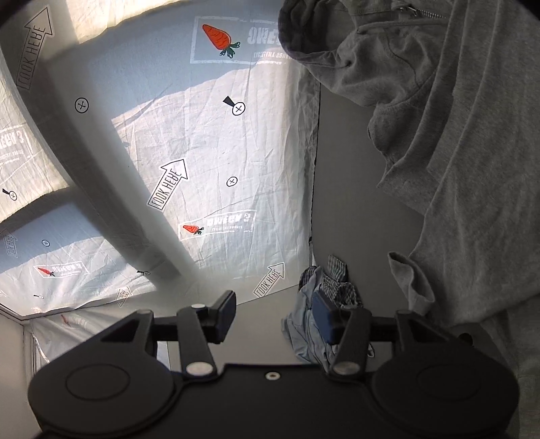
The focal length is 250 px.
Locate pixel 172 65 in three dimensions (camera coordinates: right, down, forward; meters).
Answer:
(-0.159, -0.260, 0.302)

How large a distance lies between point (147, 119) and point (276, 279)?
64.3 centimetres

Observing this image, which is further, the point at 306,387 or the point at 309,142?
the point at 309,142

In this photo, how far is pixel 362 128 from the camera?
31.2cm

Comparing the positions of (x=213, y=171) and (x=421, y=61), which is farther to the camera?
(x=213, y=171)

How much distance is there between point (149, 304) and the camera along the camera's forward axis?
89.0cm

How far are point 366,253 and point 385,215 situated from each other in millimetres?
109

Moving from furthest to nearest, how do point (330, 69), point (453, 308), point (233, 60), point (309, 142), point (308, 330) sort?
point (308, 330) → point (309, 142) → point (233, 60) → point (330, 69) → point (453, 308)

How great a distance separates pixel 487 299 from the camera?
15.2cm

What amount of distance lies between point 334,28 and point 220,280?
0.806 meters

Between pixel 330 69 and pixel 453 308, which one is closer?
pixel 453 308

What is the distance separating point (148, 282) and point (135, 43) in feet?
2.484

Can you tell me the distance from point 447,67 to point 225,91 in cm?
35.3

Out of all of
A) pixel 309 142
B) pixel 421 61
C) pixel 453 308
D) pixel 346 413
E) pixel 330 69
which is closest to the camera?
pixel 346 413

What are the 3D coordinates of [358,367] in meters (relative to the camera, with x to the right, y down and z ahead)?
(0.021, 0.034, 0.056)

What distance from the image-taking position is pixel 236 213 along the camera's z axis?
0.663m

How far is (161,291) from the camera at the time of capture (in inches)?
34.29

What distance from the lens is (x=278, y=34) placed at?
0.294 meters

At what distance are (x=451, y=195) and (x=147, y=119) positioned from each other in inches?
17.48

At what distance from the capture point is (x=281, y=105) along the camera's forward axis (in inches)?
17.92

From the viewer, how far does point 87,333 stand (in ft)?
2.734

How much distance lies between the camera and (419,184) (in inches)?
8.28

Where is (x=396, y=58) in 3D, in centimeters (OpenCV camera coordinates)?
(10.5, -15.3, 16.1)
